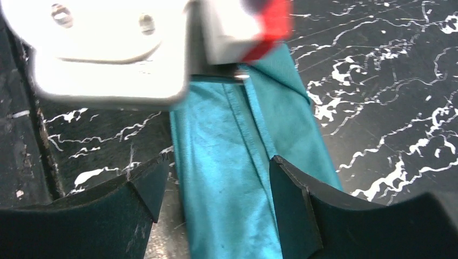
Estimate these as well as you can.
Relative to the hand, does the cloth located at (243, 122) fall on the left or right? Right.
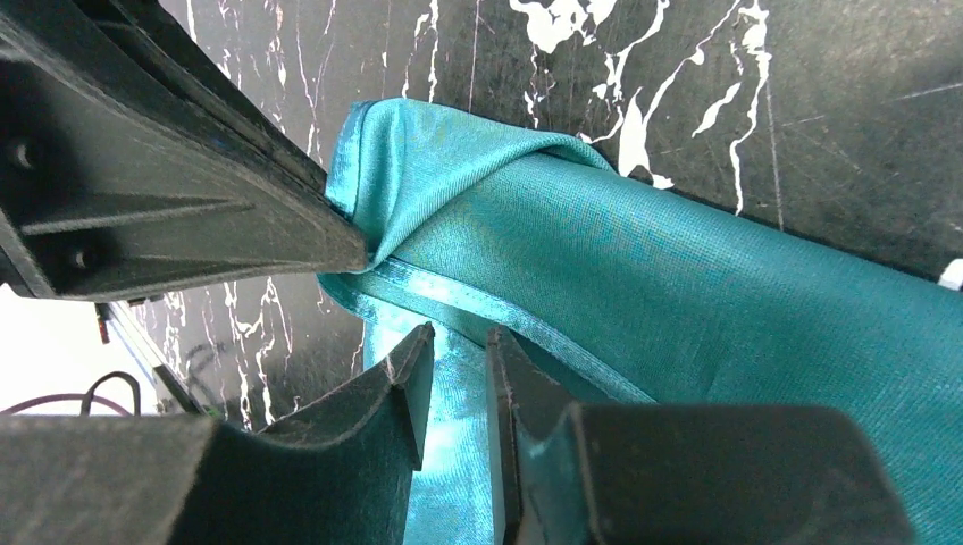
Relative to the hand, does the cloth located at (696, 309) fall on the left or right? Right.
